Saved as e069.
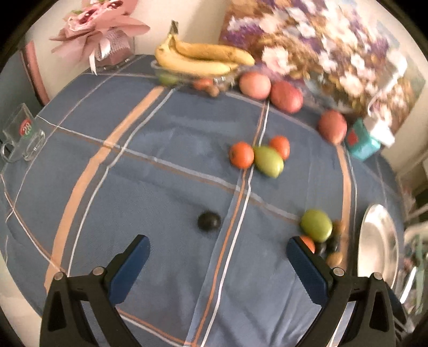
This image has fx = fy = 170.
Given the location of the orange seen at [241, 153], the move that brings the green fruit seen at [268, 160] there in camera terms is 4 cm to the left, 1 cm up and 0 cm back.
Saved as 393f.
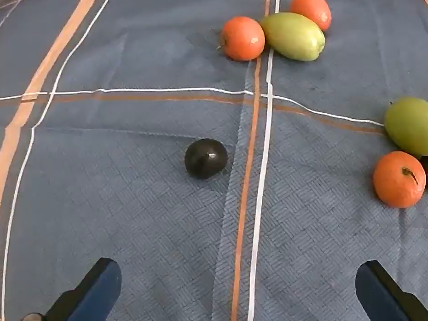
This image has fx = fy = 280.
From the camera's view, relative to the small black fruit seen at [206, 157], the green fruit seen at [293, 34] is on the right.
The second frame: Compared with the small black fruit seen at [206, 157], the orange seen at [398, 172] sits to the right in the photo.
